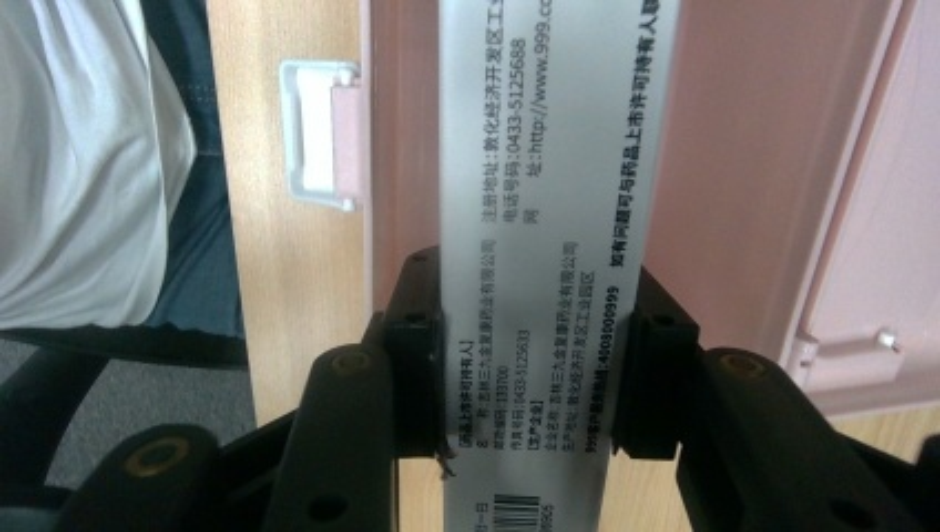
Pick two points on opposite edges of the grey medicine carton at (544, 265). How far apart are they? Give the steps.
Real span ≈ 2.9 cm
Opposite edges: (440, 265), (639, 265)
Apparent span = 639 − 440 = 199 px
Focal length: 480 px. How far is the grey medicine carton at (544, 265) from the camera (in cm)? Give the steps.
Distance = focal length × real span / apparent span = 480 × 2.9 / 199 = 7.0 cm
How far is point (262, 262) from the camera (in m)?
0.280
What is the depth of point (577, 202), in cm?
6.7
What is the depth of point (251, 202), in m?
0.267
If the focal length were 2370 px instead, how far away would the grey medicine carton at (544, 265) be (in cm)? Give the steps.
Distance = focal length × real span / apparent span = 2370 × 2.9 / 199 = 34.5 cm
